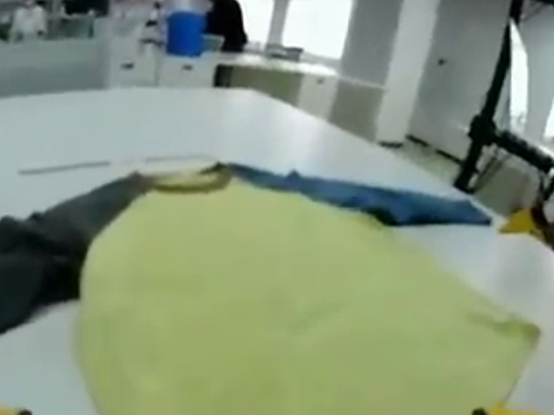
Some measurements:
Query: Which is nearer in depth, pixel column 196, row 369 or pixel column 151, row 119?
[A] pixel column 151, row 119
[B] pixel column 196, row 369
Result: B
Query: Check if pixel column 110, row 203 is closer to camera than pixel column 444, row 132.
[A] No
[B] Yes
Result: B
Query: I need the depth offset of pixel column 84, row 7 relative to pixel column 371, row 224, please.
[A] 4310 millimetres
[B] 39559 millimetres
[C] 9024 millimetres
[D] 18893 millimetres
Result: A
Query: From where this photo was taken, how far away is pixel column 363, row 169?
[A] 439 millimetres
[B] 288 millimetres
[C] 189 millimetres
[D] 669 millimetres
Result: D
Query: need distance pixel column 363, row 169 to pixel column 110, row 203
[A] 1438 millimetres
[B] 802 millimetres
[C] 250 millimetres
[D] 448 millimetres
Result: D
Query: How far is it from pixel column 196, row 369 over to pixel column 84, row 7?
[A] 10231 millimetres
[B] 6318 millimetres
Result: B
